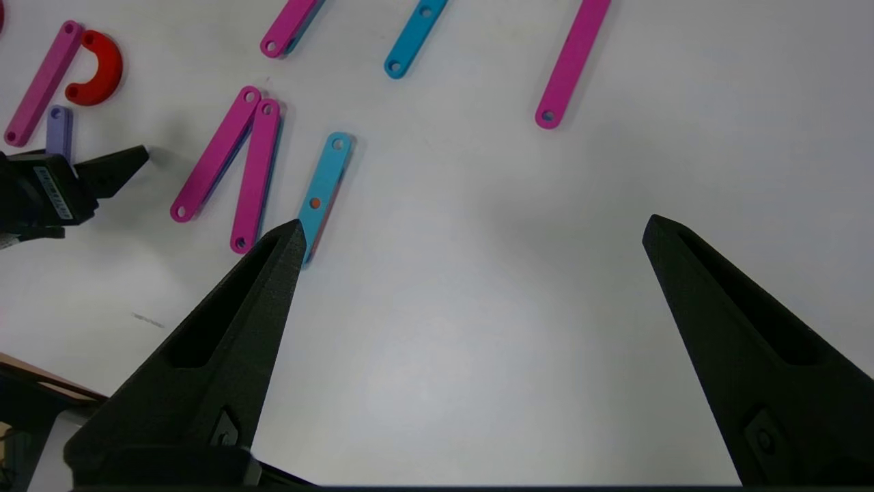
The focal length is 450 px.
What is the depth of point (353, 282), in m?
0.354
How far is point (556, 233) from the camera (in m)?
0.335
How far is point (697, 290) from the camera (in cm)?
9.9
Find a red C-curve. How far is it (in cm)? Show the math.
Position in the image: (104, 67)
Edges: (86, 106), (108, 35)
Apparent span = sqrt((108 - 86)^2 + (106 - 35)^2) = 74 px
Actual span ≈ 6.6 cm
Distance = focal length * actual span / apparent span = 450 * 6.6 / 74 = 40.1 cm
